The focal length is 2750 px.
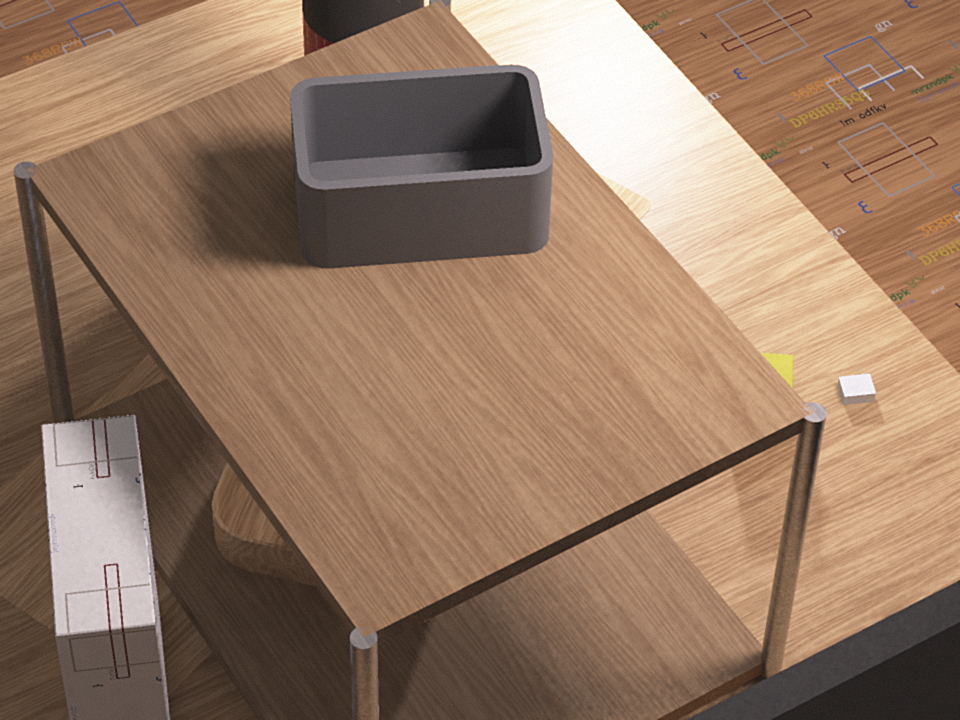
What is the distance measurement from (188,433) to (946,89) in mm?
1466

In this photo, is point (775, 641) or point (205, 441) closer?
point (775, 641)

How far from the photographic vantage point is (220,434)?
5.168 feet

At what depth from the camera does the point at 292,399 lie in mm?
1593

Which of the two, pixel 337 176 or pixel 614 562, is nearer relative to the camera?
pixel 337 176

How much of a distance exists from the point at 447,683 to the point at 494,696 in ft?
0.104

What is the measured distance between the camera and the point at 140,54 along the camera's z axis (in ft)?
7.101

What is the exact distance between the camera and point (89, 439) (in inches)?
64.70

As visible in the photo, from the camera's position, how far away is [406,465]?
5.127ft

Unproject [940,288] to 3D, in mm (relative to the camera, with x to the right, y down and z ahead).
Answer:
(489, -76, 2919)

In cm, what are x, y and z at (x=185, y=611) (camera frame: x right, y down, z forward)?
(-19.4, 16.6, 181.5)

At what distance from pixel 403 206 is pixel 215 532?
0.312m

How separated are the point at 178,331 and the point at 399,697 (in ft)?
0.974

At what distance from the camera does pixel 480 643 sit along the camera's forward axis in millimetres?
1787

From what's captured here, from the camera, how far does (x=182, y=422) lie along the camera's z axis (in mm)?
1904

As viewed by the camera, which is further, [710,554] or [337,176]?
[710,554]

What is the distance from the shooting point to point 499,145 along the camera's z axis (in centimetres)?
172.3
